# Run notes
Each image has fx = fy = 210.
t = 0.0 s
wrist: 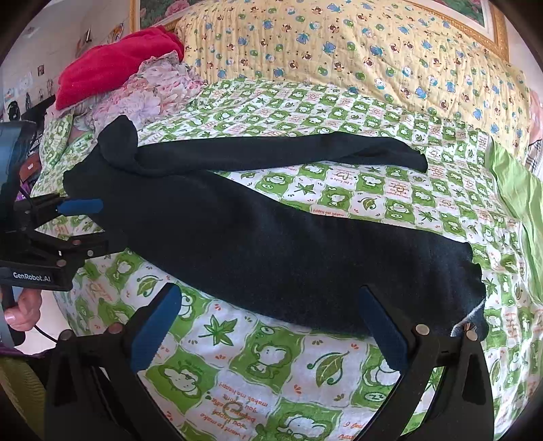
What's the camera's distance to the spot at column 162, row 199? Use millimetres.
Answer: 240
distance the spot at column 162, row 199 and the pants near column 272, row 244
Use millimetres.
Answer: 156
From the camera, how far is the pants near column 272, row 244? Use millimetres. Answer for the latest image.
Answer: 185
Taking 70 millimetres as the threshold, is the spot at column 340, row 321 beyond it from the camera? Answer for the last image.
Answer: yes
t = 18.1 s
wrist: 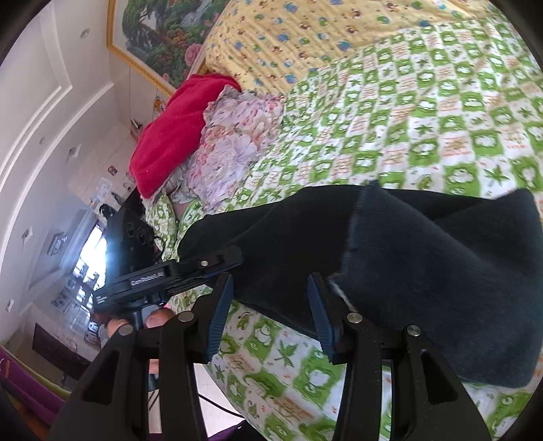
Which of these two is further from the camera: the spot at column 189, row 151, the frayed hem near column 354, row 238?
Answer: spot at column 189, row 151
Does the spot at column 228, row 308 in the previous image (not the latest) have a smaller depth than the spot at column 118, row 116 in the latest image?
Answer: yes
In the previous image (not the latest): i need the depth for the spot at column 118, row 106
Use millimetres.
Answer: 464
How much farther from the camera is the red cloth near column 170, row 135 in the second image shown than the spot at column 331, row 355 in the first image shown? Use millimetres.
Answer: 450
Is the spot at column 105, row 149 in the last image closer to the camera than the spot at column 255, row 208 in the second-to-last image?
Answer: no
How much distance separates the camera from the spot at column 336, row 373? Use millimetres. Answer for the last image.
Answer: 120
